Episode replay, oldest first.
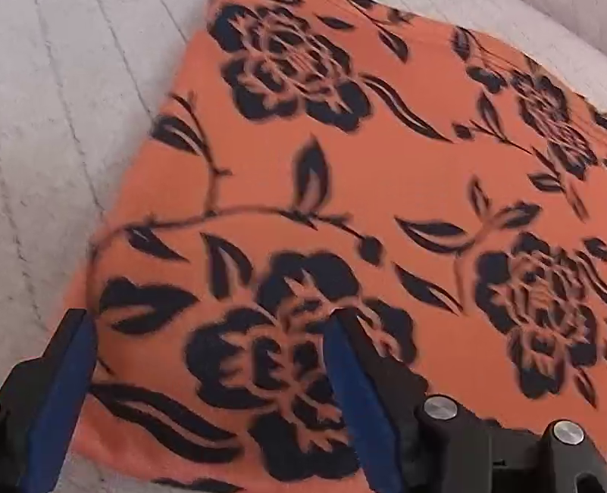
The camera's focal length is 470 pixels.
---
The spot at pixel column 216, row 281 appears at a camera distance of 15.0 cm.
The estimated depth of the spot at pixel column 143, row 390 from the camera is 13.0 cm.
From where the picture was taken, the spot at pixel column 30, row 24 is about 19.7 cm away.
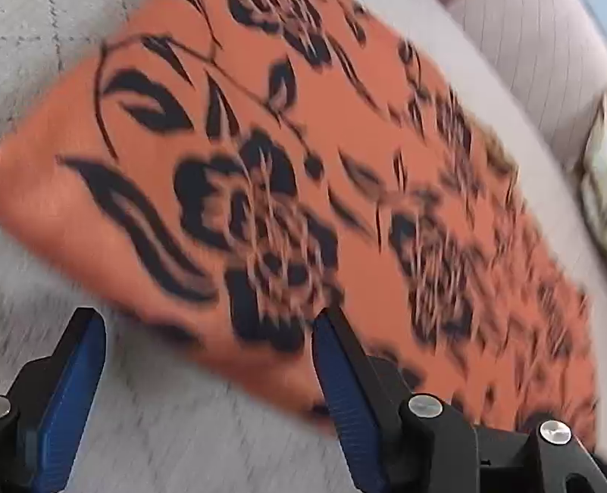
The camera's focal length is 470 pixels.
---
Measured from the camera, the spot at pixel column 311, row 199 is 16.1 cm away.
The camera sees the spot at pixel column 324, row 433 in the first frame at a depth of 14.1 cm.
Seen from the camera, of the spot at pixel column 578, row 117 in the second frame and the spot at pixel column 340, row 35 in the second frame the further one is the spot at pixel column 578, row 117 in the second frame.
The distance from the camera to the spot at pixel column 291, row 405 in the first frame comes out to 14.2 cm.
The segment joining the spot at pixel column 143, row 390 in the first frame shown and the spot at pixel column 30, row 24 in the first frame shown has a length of 20.1 cm.
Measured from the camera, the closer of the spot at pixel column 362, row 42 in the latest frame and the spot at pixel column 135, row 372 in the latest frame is the spot at pixel column 135, row 372 in the latest frame.
